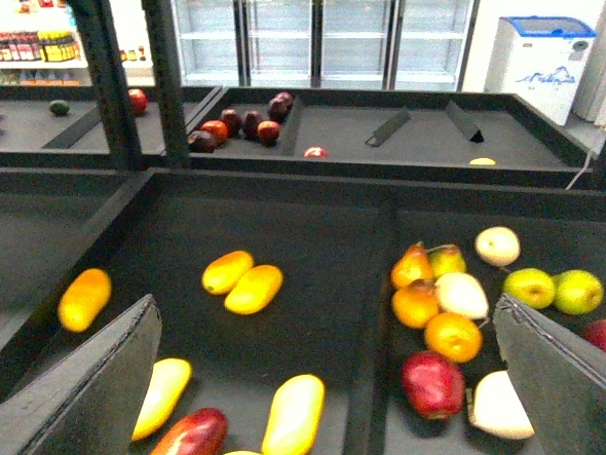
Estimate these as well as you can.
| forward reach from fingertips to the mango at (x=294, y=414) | 228 millimetres. |
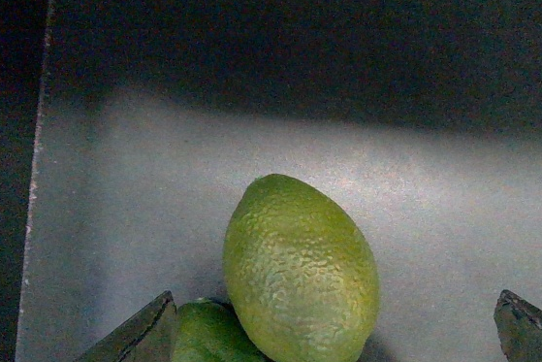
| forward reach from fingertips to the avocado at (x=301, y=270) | 35 millimetres. |
